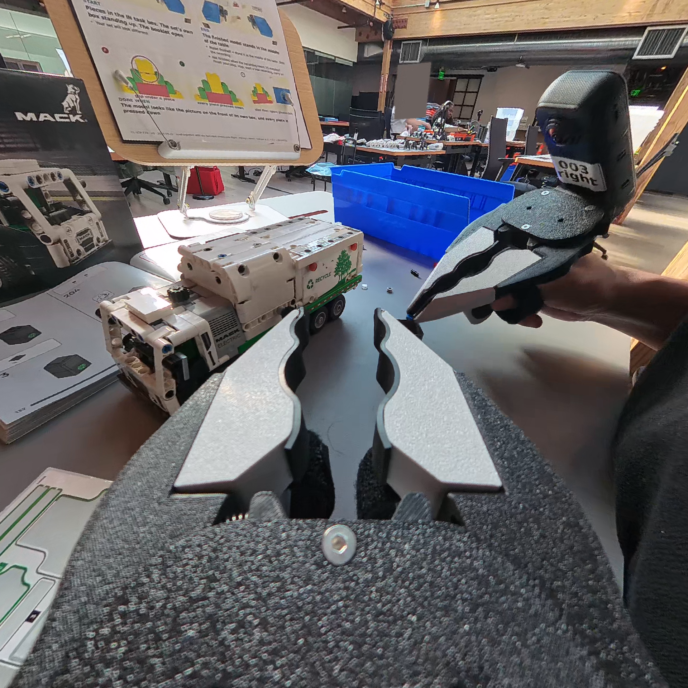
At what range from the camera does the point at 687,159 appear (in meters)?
4.464

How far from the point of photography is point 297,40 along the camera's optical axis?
0.491 metres

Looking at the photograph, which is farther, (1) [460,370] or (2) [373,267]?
(2) [373,267]

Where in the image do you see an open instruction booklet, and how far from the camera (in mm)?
(48,353), 242 mm

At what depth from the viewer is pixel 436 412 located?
3.16 inches

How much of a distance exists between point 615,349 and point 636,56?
7973 millimetres

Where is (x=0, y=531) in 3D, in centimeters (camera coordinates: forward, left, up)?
(14.8, 17.7, -9.7)

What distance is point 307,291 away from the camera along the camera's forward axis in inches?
10.06

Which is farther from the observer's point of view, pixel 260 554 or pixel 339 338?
pixel 339 338

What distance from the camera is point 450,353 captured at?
0.964 feet

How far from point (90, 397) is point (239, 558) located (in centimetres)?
24.5

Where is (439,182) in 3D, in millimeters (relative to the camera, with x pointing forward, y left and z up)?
(617, -203, 344)

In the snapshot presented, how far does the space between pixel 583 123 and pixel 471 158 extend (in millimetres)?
5743

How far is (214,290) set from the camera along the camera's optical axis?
0.207 m

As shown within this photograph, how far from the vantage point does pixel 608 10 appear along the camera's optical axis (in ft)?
15.054

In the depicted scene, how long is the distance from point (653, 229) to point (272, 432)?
5625 mm

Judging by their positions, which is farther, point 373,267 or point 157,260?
point 373,267

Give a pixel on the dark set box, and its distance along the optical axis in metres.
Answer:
(48, 167), 0.295 metres

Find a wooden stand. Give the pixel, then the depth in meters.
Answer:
(307, 93), 0.507 meters

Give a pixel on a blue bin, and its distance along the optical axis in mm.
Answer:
(417, 208), 468 mm

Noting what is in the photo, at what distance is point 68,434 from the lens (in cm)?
19.4
